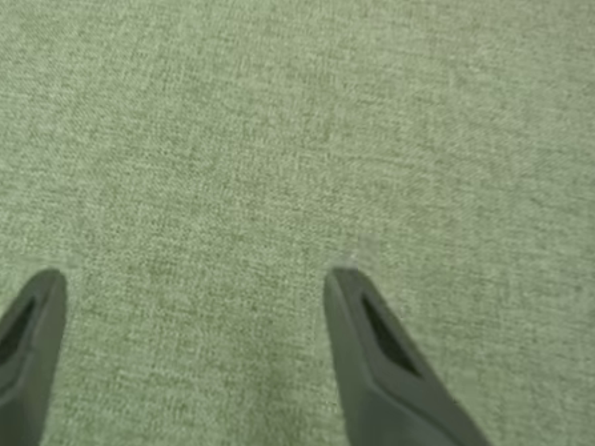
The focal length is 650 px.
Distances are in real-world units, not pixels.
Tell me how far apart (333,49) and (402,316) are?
3.30 inches

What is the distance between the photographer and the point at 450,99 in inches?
7.30

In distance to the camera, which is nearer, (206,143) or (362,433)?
(362,433)

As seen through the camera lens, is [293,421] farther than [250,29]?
No

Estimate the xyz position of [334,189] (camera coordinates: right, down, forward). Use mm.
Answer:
(8, -8, 161)

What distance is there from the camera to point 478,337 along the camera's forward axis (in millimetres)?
145

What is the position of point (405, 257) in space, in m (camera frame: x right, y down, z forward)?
(0.024, 0.008, 0.154)

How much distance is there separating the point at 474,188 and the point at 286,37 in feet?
0.223

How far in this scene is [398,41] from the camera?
0.647 ft

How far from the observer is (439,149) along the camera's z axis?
0.571 feet

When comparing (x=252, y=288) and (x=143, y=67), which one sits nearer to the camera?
(x=252, y=288)

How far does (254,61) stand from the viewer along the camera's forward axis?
7.20 inches

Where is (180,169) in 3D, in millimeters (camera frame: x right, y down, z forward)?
(-29, -13, 156)

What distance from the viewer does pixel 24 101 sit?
0.160 m

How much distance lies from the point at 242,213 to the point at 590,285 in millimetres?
81

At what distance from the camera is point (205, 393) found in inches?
4.98

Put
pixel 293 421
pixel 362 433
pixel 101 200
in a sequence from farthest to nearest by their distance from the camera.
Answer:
pixel 101 200, pixel 293 421, pixel 362 433

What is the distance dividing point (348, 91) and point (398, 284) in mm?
59

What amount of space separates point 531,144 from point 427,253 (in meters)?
0.048

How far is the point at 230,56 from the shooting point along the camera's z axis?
0.599ft

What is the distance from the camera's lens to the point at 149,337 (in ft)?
0.430

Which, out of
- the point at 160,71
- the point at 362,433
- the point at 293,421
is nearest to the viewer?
the point at 362,433

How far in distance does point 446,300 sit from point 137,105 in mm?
89
